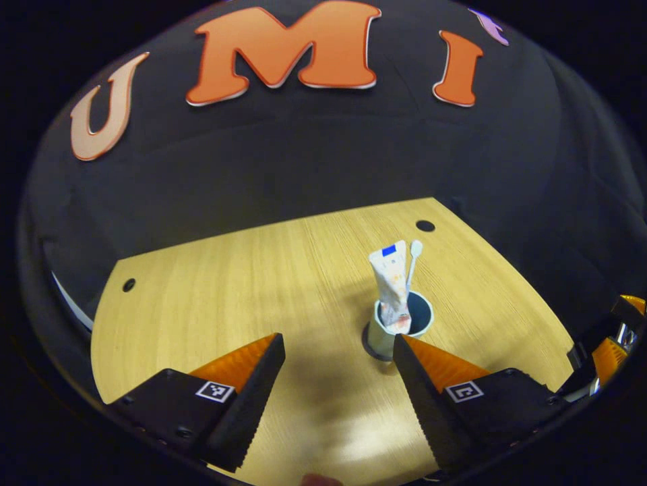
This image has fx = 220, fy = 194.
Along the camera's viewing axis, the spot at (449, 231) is 23.1 inches out.
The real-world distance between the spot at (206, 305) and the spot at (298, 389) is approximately 11.1 inches.
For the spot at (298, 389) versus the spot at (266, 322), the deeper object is the spot at (266, 322).
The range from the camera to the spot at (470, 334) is 12.4 inches.
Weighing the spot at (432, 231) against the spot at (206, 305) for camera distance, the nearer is the spot at (206, 305).
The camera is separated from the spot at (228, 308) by 16.1 inches.
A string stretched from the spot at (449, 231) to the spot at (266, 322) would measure 23.0 inches.
